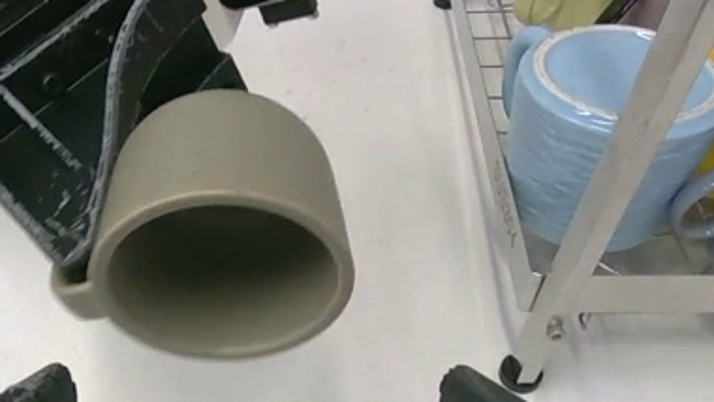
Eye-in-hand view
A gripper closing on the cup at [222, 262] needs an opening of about 68 mm.
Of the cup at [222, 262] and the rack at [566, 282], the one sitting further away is the rack.
